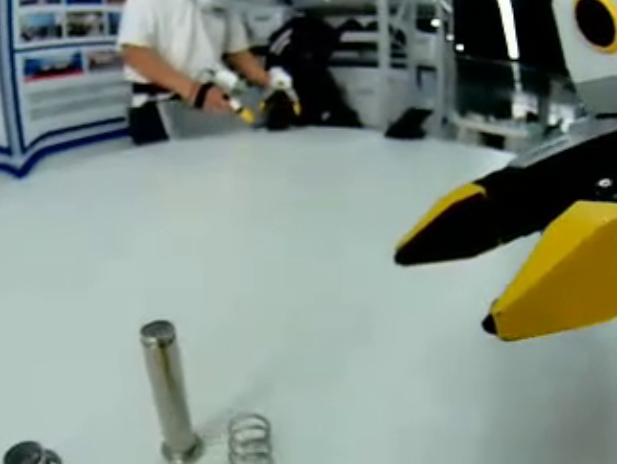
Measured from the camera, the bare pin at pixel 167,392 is 12.0 centimetres away.
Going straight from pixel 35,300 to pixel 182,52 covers 126.4 centimetres.
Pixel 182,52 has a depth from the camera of 128.9 centimetres.
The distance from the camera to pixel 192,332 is 21.9 centimetres.
